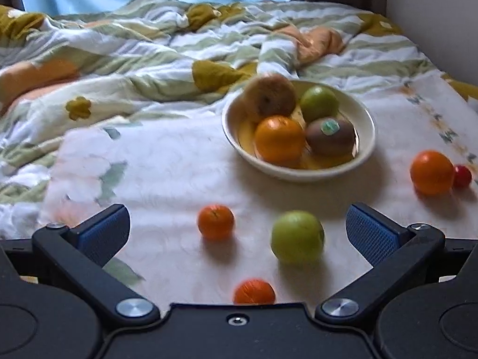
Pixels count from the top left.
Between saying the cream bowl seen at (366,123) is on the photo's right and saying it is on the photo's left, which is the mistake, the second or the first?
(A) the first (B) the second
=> B
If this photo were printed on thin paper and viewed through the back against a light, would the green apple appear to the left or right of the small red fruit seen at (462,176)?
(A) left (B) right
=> B
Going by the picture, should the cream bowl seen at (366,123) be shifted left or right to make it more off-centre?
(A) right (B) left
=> A
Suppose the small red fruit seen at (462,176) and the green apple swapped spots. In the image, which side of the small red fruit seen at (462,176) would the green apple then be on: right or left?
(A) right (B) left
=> A
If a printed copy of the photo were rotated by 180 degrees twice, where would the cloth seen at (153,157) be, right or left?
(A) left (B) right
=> A
